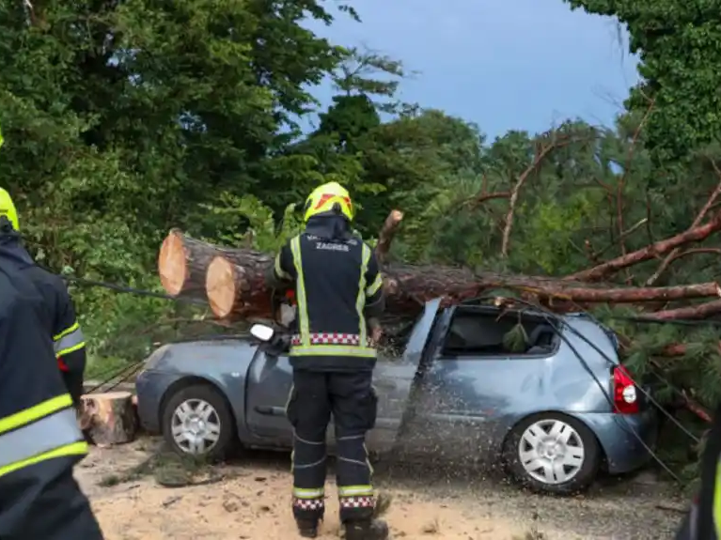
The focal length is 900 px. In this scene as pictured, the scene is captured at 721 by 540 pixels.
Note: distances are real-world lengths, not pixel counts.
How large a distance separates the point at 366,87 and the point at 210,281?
2220 centimetres

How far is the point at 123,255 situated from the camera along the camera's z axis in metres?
14.3

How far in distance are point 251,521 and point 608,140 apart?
4515 millimetres

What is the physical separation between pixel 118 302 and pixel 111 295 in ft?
6.56

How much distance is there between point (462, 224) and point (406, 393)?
2.15 m

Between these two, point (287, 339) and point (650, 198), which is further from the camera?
point (650, 198)

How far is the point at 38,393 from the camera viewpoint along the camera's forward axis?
1.56 m

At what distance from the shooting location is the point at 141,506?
5705 millimetres

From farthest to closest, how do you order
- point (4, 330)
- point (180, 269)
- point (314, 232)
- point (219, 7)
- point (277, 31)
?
point (277, 31) → point (219, 7) → point (180, 269) → point (314, 232) → point (4, 330)

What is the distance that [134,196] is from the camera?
16.3m

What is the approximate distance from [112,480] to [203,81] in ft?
43.6

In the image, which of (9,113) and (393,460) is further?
(9,113)

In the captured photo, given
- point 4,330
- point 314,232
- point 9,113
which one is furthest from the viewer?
point 9,113

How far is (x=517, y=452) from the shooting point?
19.8 feet

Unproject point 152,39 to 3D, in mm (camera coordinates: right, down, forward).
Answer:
(-3715, -4118, 15953)

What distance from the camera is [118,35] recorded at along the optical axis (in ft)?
53.7

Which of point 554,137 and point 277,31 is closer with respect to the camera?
point 554,137

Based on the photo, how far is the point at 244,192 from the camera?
21.0 metres

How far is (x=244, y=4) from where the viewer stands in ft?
63.2

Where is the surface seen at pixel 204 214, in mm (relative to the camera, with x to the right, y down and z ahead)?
(-3250, -1155, 18605)

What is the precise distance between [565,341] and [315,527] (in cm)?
219

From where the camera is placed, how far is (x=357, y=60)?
1095 inches

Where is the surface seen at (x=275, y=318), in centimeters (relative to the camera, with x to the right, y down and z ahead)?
(-56, 32, 592)
